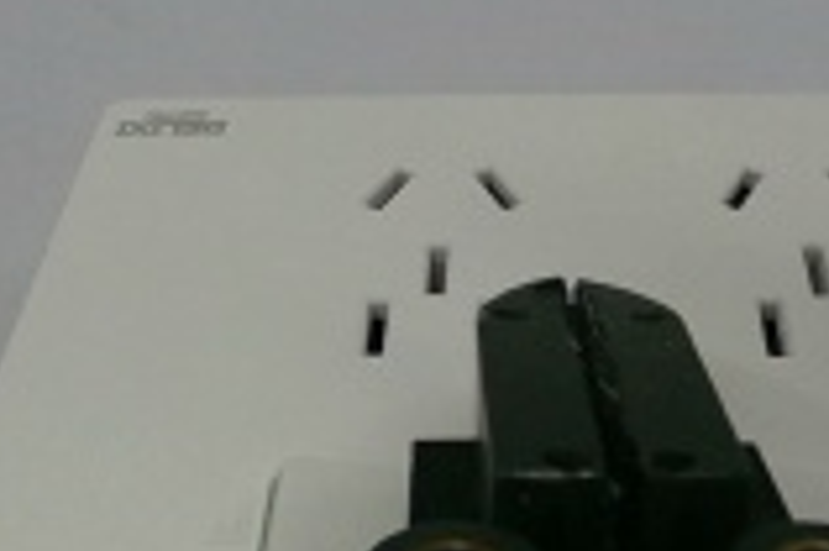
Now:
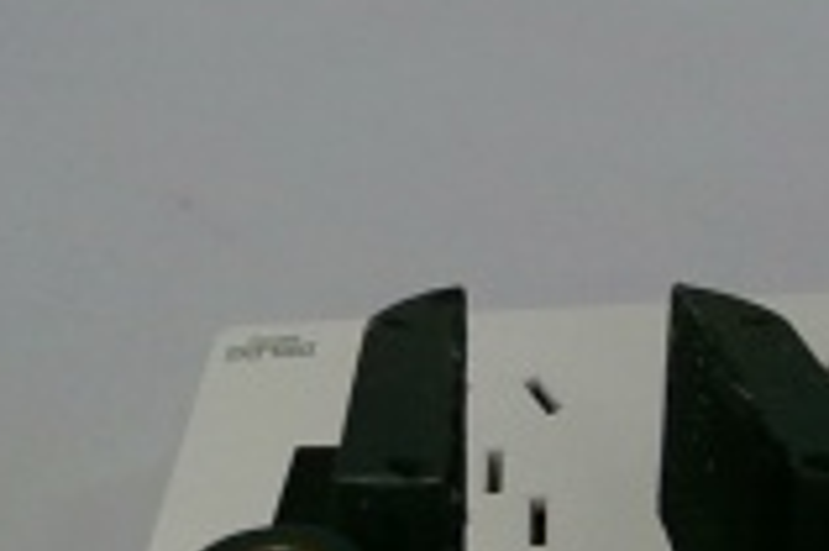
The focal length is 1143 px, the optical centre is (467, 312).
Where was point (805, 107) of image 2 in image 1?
out of view
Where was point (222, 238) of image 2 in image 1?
[122, 23]
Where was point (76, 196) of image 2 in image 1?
out of view
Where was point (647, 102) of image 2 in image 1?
out of view
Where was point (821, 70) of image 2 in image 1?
out of view
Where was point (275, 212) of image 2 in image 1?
out of view
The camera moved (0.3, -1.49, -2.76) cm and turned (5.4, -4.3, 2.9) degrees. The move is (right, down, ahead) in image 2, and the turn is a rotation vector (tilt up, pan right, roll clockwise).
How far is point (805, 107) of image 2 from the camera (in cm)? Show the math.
In image 1: out of view, so can't triangulate
Depth ≈ 26.2 cm
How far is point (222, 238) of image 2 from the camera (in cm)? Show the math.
In image 1: (122, 23)
Lens distortion: small
Without the rotation = (122, 23) rotated by (-5.4, 4.3, -2.9) degrees = (208, 155)
Disparity in y = 155 - 238 = -83 px
Pixels from centre = 155 - 312 = -157 px
Depth = (focal length × move down - pixels from centre × move ahead) / disparity = (1143 × (-1.49) - (-157) × (-2.76)) / (-83) = (-1703.07 - 433.32) / (-83) = -2136.39 / (-83) = 25.7 cm
